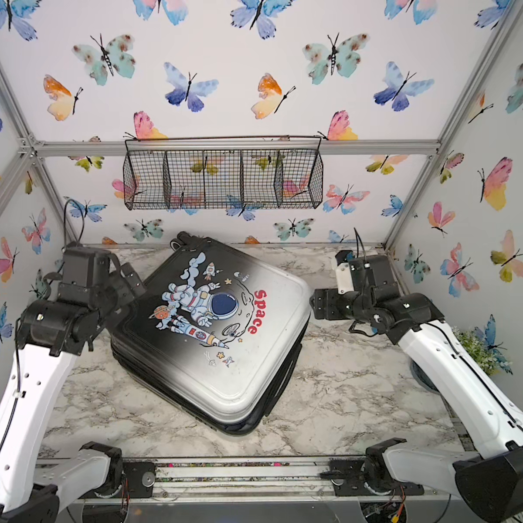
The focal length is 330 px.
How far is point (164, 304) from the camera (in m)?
0.800
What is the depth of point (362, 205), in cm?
113.5
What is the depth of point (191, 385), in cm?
68.6
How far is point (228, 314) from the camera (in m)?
0.775
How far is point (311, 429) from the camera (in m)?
0.831
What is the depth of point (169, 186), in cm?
103.2
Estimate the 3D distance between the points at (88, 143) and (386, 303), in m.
0.880
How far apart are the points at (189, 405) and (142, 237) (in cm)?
70.2
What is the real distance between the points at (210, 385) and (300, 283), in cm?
33.9
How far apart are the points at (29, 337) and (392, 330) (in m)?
0.536
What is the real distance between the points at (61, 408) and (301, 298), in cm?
68.3
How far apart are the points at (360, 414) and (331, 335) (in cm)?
23.1
